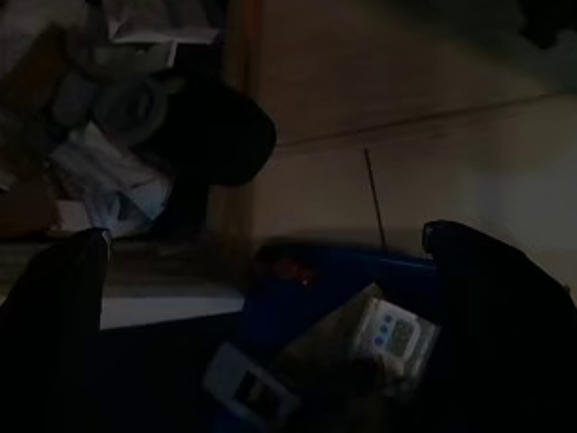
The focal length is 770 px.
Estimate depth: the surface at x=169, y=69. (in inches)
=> I'd estimate 25.3 inches.
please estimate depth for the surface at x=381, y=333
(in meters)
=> The surface at x=381, y=333 sits about 0.684 meters away.
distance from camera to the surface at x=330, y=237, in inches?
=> I'd estimate 30.3 inches.
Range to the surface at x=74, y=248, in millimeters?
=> Close to 102 millimeters.
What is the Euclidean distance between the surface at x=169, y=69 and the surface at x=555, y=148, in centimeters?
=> Approximately 37.9 centimeters.
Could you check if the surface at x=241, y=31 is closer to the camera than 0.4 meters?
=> nope
